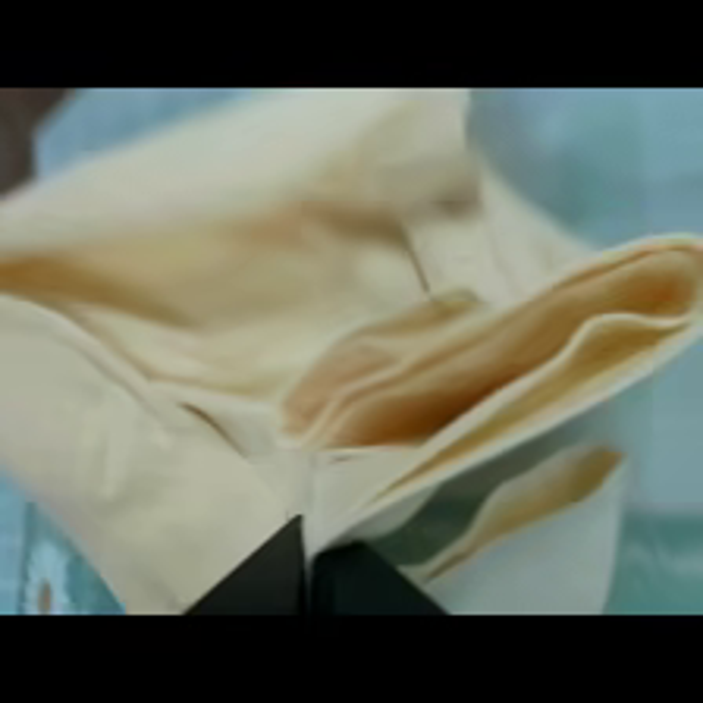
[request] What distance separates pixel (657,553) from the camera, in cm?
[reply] Looks like 29.0cm.
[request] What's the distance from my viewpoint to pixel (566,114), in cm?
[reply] Depth: 32.1cm.
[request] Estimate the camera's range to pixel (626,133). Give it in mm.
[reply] It's roughly 300mm from the lens.
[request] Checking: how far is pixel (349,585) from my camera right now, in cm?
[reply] 14.6cm, roughly.
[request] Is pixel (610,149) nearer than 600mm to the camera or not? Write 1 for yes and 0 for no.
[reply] 1
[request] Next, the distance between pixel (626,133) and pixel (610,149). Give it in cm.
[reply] Straight line: 0.8cm.
